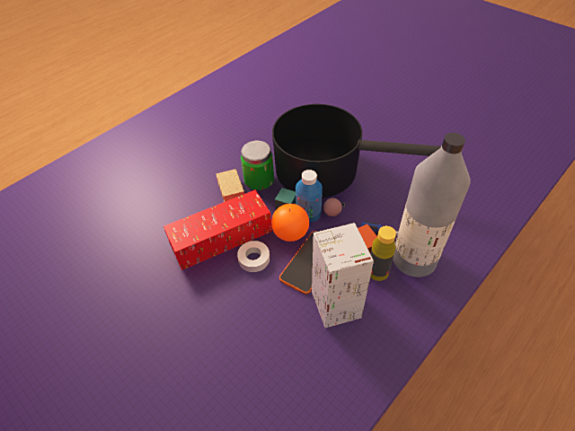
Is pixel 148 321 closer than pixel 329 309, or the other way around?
pixel 329 309

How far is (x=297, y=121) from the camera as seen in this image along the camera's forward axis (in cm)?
107.4

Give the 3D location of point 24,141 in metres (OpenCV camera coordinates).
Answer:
(-1.273, -0.359, 2.157)

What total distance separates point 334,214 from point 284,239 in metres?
0.128

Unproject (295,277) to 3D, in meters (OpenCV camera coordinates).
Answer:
(0.015, 0.122, 0.868)

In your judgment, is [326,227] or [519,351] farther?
[519,351]

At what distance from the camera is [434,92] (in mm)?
1259

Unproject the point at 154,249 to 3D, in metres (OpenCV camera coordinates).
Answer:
(-0.277, 0.070, 0.932)

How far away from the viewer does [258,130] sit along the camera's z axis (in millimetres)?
1173

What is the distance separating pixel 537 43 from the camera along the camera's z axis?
55.65 inches

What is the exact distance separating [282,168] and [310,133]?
17.1 cm

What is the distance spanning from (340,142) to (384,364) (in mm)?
553

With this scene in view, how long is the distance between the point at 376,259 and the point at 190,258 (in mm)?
361

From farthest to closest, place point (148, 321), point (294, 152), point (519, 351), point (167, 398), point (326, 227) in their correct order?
point (519, 351), point (294, 152), point (326, 227), point (148, 321), point (167, 398)

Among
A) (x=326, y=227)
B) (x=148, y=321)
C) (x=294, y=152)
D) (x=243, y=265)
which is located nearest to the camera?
(x=148, y=321)

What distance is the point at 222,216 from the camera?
2.954ft

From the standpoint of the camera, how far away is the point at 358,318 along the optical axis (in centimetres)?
81.5

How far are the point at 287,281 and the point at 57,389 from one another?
1.428ft

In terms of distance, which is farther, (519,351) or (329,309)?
(519,351)

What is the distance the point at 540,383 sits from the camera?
135.2 cm

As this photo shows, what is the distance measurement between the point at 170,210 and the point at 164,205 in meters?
0.022

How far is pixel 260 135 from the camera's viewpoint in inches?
45.69

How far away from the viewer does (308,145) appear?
3.682 ft
